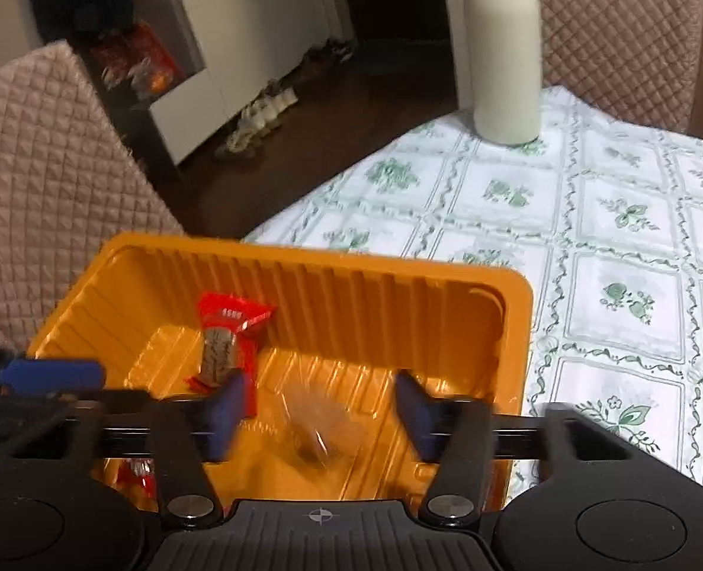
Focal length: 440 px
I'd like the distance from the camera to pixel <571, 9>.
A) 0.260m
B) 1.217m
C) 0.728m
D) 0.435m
C
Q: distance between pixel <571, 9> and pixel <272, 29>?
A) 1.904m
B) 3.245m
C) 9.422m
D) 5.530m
A
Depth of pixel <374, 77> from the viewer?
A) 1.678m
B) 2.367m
B
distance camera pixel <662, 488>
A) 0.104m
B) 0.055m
B
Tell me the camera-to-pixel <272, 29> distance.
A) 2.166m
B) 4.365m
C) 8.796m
A
